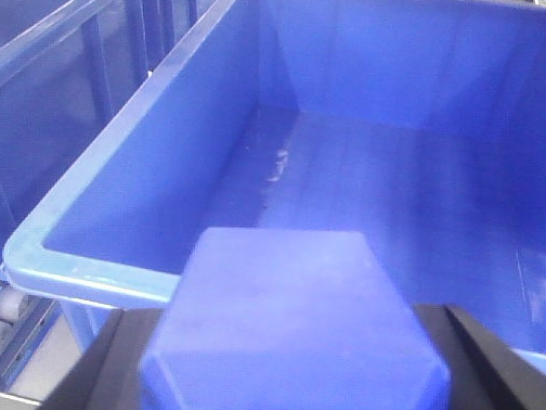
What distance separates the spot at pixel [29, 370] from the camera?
Around 0.450 m
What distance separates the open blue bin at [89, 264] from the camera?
Around 0.269 m
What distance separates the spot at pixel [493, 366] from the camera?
Around 0.086 m
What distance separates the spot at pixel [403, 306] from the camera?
Around 0.085 m
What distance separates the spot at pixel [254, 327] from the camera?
Around 0.078 m
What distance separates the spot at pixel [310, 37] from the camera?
Around 0.618 m
